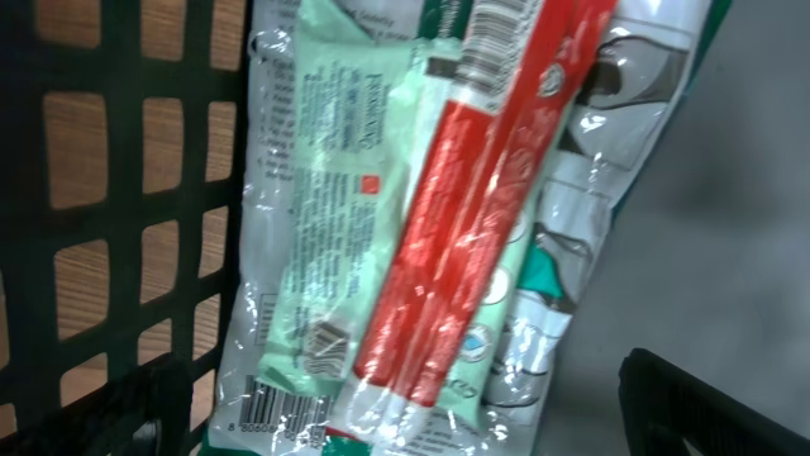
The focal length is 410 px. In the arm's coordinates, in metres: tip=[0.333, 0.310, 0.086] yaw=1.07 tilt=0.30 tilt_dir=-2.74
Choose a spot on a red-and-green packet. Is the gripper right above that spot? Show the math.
Red-and-green packet: pixel (443, 255)
Where the gripper would land: (424, 321)
Gap right in the picture ≈ 0.005 m
Gap up in the picture ≈ 0.021 m
Picture right, in the arm's axes = (cos(yaw), sin(yaw)) = (cos(1.07), sin(1.07)) = (0.480, 0.877)
Picture up, in the arm's axes = (-sin(yaw), cos(yaw)) = (-0.877, 0.480)
Move = gap right × picture right + gap up × picture up = 0.005 × (0.480, 0.877) + 0.021 × (-0.877, 0.480) = (-0.016, 0.014) m
New position = tip + move = (0.333, 0.310) + (-0.016, 0.014) = (0.317, 0.324) m
Distance to move = √((-0.016)² + 0.014²) = 0.021 m
Lined up (within 0.02 m)? 0.021 ≥ 0.02, so no
